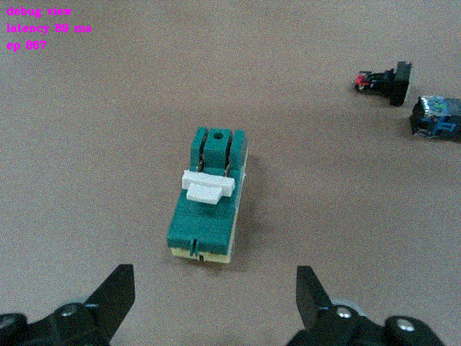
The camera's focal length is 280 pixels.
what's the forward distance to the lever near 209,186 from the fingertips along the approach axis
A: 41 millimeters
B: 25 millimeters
A

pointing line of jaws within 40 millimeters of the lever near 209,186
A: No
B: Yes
A

